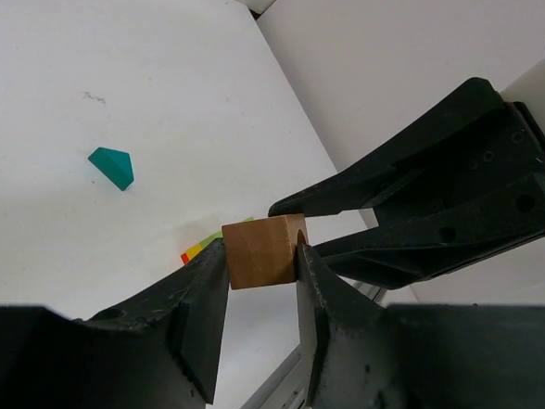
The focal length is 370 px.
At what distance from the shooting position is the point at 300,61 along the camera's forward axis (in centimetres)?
92.2

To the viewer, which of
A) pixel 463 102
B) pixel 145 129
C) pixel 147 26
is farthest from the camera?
pixel 147 26

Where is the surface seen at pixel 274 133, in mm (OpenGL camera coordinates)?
(5, 140, -719)

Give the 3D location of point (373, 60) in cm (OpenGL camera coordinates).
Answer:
(23.1, 32.7, -82.7)

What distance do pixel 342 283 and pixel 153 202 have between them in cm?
35.8

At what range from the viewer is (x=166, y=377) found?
0.06 m

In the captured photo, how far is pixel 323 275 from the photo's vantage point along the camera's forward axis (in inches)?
4.02

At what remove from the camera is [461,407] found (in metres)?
0.03

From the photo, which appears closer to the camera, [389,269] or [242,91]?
[389,269]

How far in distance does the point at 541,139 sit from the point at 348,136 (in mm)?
745

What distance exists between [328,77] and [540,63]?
770 mm

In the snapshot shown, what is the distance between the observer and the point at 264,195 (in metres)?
0.60

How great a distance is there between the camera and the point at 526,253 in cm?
73.1

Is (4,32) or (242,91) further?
(242,91)

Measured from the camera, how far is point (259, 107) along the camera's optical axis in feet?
2.37

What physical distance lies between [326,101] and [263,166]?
362mm

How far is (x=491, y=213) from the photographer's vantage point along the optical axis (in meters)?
0.15

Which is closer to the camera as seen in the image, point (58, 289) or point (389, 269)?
point (389, 269)

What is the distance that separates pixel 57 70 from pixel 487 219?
43.9cm

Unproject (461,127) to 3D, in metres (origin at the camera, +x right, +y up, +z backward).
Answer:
(0.088, 0.036, -0.168)

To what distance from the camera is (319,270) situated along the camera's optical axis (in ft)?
0.35

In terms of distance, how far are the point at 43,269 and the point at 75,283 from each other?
2.8cm

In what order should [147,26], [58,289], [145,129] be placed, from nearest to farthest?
[58,289] < [145,129] < [147,26]
